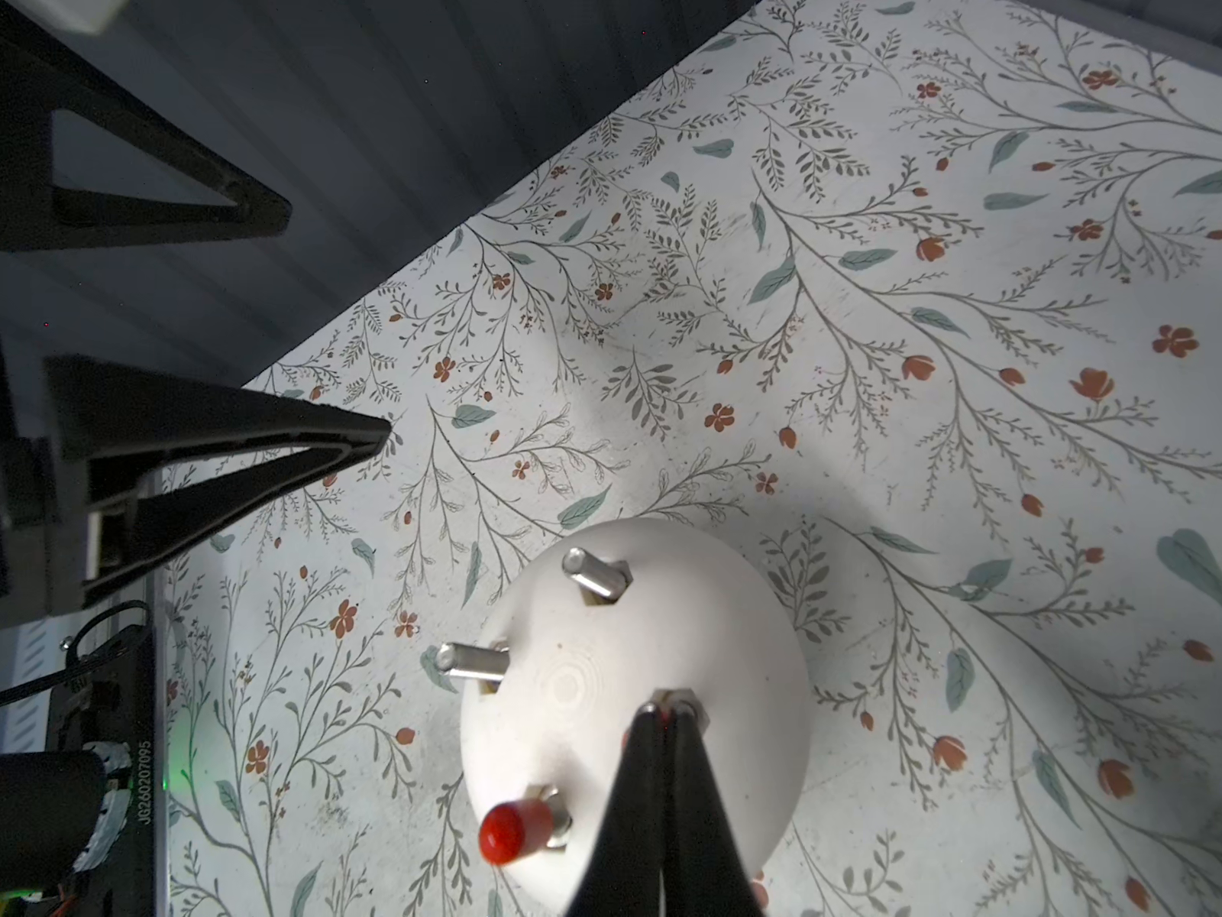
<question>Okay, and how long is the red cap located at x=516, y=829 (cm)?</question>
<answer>about 1.6 cm</answer>
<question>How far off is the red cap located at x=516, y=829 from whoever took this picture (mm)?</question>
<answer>about 111 mm</answer>
